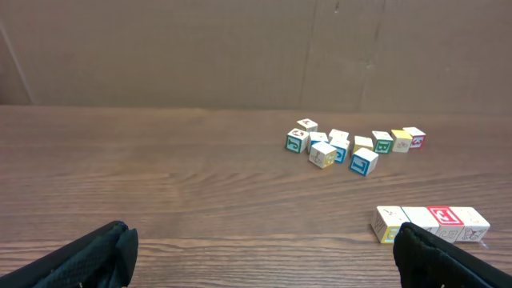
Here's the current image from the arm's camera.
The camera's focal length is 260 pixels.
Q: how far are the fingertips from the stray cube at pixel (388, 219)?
250mm

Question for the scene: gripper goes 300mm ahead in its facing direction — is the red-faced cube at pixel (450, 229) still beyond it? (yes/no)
no

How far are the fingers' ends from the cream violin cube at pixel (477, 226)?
321mm

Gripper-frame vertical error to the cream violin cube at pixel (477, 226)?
down 138mm

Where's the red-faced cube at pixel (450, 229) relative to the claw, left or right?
right

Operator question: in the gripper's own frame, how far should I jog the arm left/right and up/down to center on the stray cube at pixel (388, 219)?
right 148mm and down 131mm

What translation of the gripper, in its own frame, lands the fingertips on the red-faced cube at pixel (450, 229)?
right 218mm, down 141mm and forward 148mm

